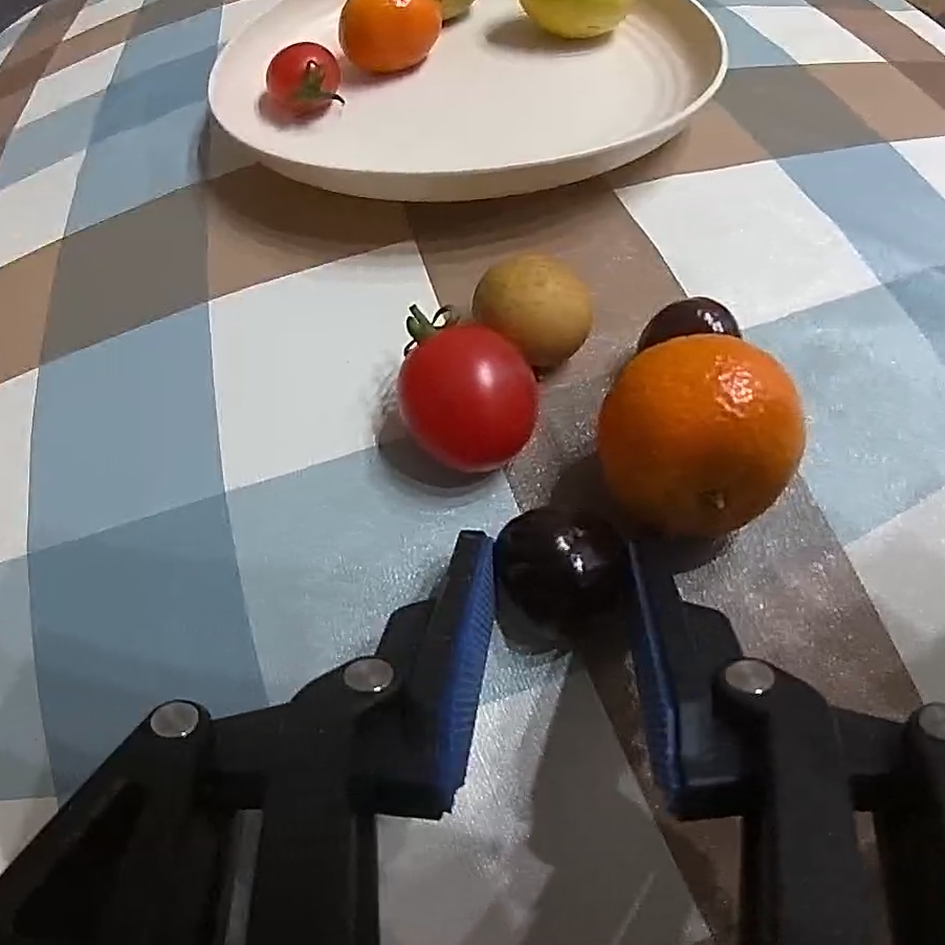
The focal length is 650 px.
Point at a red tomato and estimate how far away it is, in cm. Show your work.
Location: (468, 397)
Opposite edges: (455, 471), (478, 322)
Apparent size = sqrt((478 - 455)^2 + (471 - 322)^2) = 151 px
Physical size ≈ 3.3 cm
Depth = focal length * physical size / apparent size = 650 * 3.3 / 151 = 14.2 cm
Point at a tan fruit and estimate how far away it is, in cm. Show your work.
Location: (531, 311)
Opposite edges: (490, 268), (583, 344)
Apparent size = sqrt((583 - 490)^2 + (344 - 268)^2) = 120 px
Physical size ≈ 3.0 cm
Depth = focal length * physical size / apparent size = 650 * 3.0 / 120 = 16.2 cm
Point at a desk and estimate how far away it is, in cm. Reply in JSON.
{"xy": [52, 463], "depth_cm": 14.6}
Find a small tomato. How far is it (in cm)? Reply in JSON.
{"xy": [304, 81], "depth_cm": 21.1}
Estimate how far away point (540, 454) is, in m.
0.157
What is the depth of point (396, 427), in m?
0.159
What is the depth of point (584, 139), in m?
0.223
